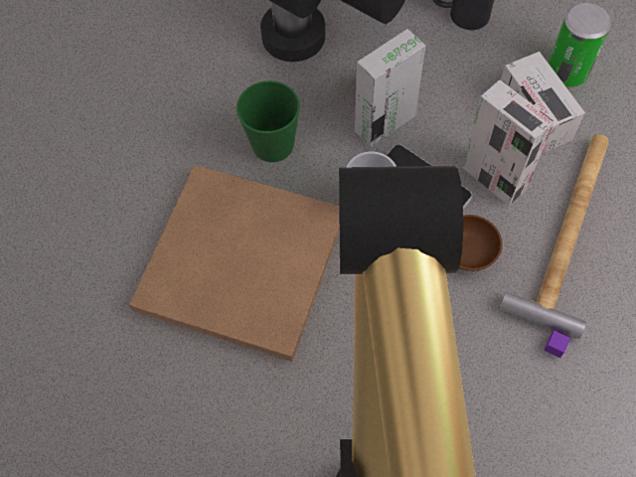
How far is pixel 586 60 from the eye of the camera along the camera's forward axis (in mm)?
1203

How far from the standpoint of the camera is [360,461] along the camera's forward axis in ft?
2.66

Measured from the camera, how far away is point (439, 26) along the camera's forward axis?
1325 mm

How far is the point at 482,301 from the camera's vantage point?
3.648ft

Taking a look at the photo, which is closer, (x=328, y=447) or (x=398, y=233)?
(x=398, y=233)

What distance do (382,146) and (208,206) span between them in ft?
0.91

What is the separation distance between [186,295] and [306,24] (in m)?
0.47

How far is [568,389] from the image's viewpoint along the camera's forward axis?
3.463 feet

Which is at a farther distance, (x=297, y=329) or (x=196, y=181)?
(x=196, y=181)

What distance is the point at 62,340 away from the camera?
110.1cm

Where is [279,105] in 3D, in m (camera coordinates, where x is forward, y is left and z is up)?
(1.198, 0.056, 0.195)

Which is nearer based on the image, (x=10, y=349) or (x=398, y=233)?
(x=398, y=233)

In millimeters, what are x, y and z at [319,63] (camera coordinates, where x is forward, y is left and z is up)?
(1298, -2, 279)

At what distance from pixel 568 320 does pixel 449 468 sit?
59.1 centimetres

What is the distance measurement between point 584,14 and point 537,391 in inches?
21.37

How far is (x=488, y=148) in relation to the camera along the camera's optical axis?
111.6 centimetres

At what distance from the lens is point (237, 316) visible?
1.09m

